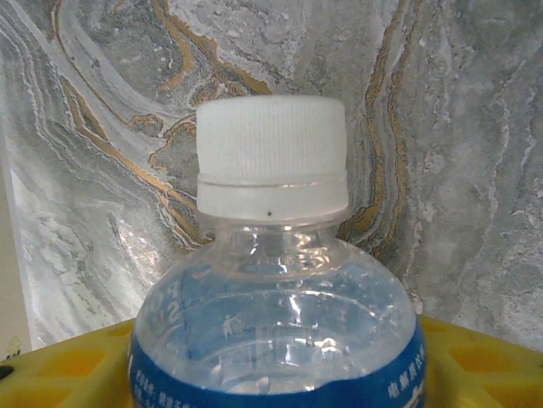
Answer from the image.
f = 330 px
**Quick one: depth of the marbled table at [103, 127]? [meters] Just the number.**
0.10

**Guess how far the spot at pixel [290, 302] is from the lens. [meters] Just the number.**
0.06

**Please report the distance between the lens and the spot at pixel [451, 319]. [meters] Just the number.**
0.11

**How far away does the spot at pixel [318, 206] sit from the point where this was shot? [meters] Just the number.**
0.07

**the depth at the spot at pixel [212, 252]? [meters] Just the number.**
0.08

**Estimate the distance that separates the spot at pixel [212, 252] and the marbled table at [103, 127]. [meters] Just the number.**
0.06

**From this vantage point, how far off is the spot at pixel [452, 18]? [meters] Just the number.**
0.09

